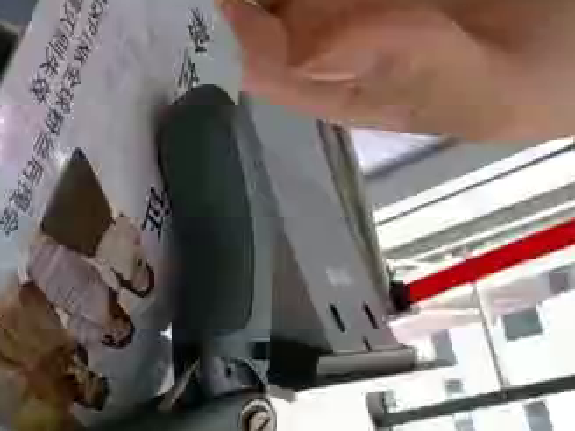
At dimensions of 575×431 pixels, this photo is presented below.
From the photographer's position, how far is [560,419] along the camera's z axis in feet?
11.486

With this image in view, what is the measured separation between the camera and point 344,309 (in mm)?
1270

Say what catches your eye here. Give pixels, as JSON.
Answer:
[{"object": "card", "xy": [63, 186]}]

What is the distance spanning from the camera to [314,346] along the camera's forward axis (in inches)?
46.71

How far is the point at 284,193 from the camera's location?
50.92 inches

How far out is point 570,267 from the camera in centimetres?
362.2

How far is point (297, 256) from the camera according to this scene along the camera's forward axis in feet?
4.040

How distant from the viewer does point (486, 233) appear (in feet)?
13.590
